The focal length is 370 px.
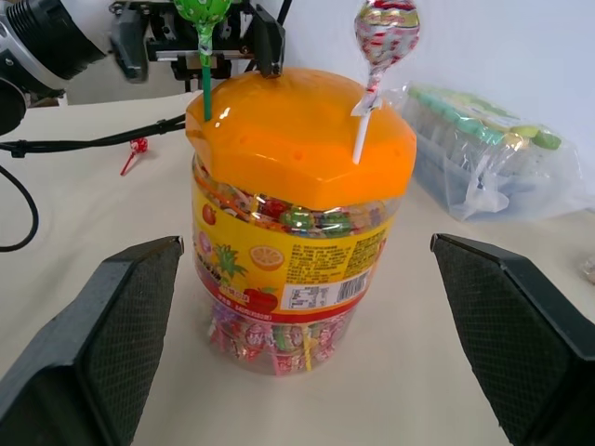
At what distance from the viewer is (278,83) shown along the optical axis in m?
0.202

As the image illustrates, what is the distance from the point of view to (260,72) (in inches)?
7.76

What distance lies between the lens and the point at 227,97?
0.628 feet

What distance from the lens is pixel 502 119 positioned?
484 mm

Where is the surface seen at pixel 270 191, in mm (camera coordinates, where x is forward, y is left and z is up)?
(178, 10, 14)

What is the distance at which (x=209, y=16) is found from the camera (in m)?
0.163

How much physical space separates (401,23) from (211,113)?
0.097 m

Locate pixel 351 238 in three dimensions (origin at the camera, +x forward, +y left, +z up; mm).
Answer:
(190, -32, -9)

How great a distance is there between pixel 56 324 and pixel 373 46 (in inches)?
5.89

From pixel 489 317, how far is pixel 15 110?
1.088ft

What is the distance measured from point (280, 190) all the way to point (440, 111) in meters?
0.458

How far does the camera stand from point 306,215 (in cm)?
18.2

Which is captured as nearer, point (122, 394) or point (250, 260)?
point (122, 394)

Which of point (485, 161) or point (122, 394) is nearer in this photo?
point (122, 394)

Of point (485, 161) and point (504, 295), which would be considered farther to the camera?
point (485, 161)

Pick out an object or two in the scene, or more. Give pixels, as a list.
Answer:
- red stick [136,148]

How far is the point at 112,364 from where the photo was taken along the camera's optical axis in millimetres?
62

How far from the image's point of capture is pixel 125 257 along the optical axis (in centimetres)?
7.6
